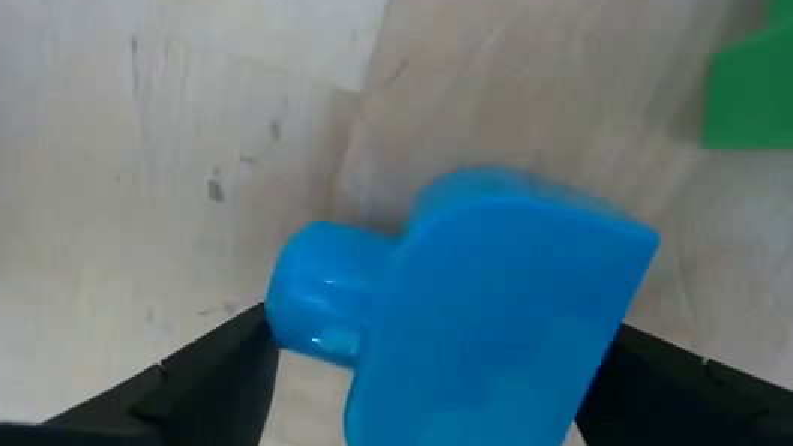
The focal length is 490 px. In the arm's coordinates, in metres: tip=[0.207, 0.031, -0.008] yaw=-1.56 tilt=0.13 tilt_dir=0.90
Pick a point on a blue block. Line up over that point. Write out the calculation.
Blue block: at (481, 338)
Where the gripper would land: (409, 316)
Gap right in the image ~ 0.012 m
Gap up in the image ~ 0.011 m (measured in the arm's xy plane; from this camera angle, the point appears below the landing spot)
Image right, in the arm's axes = (cos(yaw), sin(yaw)) = (cos(-1.56), sin(-1.56)) = (0.011, -1.000)
Image up, in the arm's axes = (-sin(yaw), cos(yaw)) = (1.000, 0.011)
Move = gap right * image right + gap up * image up = 0.012 * (0.011, -1.000) + 0.011 * (1.000, 0.011) = (0.011, -0.012) m
Target = tip + move = (0.207, 0.031) + (0.011, -0.012) = (0.218, 0.019) m
Distance to move = sqrt(0.011**2 + (-0.012)**2) = 0.016 m
Already lined up (within 0.02 m)? 0.016 < 0.02, so yes
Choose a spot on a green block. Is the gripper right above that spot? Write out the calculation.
Green block: at (774, 83)
Where the gripper would land: (409, 316)
Gap right in the image ~ 0.056 m
Gap up in the image ~ 0.049 m
Image right, in the arm's axes = (cos(yaw), sin(yaw)) = (cos(-1.56), sin(-1.56)) = (0.011, -1.000)
Image up, in the arm's axes = (-sin(yaw), cos(yaw)) = (1.000, 0.011)
Move = gap right * image right + gap up * image up = 0.056 * (0.011, -1.000) + 0.049 * (1.000, 0.011) = (0.050, -0.055) m
Target = tip + move = (0.207, 0.031) + (0.050, -0.055) = (0.257, -0.024) m
Distance to move = sqrt(0.050**2 + (-0.055)**2) = 0.074 m
Lined up (within 0.02 m)? 0.074 >= 0.02, so no
